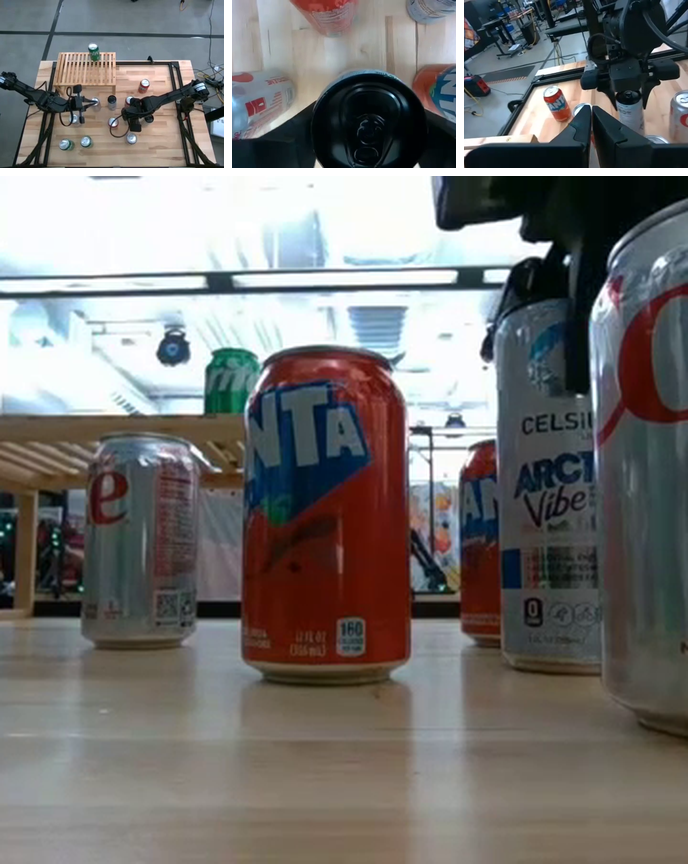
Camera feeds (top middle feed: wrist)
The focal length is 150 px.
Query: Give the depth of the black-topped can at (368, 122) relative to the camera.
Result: 72 millimeters
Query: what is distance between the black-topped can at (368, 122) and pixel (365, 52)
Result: 159 millimeters
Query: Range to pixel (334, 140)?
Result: 76 millimeters
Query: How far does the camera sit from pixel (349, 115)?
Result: 74 millimeters
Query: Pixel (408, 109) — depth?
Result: 72 millimeters
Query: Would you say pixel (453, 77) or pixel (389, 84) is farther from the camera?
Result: pixel (453, 77)
